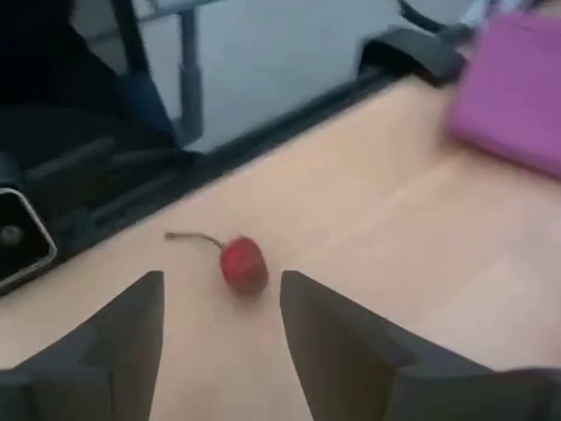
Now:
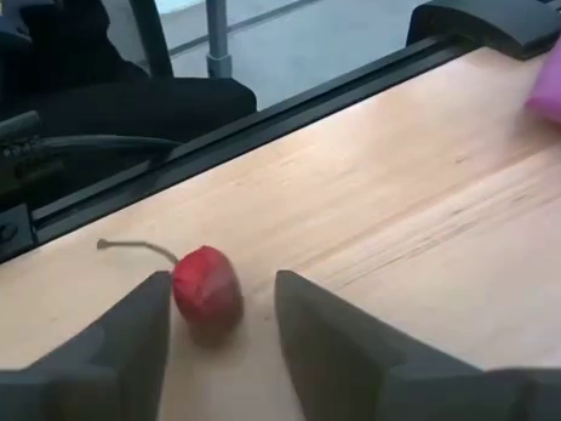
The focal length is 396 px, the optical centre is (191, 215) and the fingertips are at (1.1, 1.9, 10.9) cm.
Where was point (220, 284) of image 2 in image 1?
[253, 263]
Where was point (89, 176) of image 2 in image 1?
[134, 181]
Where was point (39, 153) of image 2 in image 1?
[110, 169]
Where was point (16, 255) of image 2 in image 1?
[86, 248]
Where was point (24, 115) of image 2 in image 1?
[102, 141]
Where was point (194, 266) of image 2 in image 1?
[235, 251]
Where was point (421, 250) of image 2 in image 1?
[383, 233]
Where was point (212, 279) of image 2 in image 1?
[248, 260]
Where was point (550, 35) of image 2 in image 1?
[453, 71]
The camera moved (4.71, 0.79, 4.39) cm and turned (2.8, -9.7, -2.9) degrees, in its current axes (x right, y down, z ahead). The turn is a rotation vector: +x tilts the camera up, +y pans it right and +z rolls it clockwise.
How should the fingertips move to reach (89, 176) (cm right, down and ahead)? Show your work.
Match in image 1: (134, 181)
Lens distortion: small
With the camera's turn undone = (134, 181) rotated by (-2.8, 9.7, 2.9) degrees = (203, 200)
Shift in x = 203 - 89 = 114 px
Pixels from centre = 203 - 191 = 12 px
Depth = (focal length · move right - pixels from centre · move ahead) / shift = (396 · 4.71 - 12 · 4.39) / 114 = (1865.16 - 52.68) / 114 = 1812.48 / 114 = 15.9 cm
Right of the camera = (x - centre x) · depth / focal length = (89 - 191) · 15.9 / 396 = -4.1 cm
Down from the camera = (y - centre y) · depth / focal length = (176 - 215) · 15.9 / 396 = -1.6 cm
Offset = (right, down, depth) - fingertips = (-4.1, -1.6, 15.9) - (1.1, 1.9, 10.9) = (-5.2, -3.5, 5.0) cm
If I closed now, would that point be between the fingertips? no
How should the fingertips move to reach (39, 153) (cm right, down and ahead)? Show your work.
Match in image 1: (110, 169)
Lens distortion: small
With the camera's turn undone = (110, 169) rotated by (-2.8, 9.7, 2.9) degrees = (180, 187)
Shift in x = 180 - 39 = 141 px
Pixels from centre = 180 - 191 = -11 px
Depth = (focal length · move right - pixels from centre · move ahead) / shift = (396 · 4.71 - (-11) · 4.39) / 141 = (1865.16 - (-48.29)) / 141 = 1913.45 / 141 = 13.6 cm
Right of the camera = (x - centre x) · depth / focal length = (39 - 191) · 13.6 / 396 = -5.2 cm
Down from the camera = (y - centre y) · depth / focal length = (153 - 215) · 13.6 / 396 = -2.1 cm
Offset = (right, down, depth) - fingertips = (-5.2, -2.1, 13.6) - (1.1, 1.9, 10.9) = (-6.3, -4.0, 2.7) cm
If I closed now, would that point be between the fingertips? no
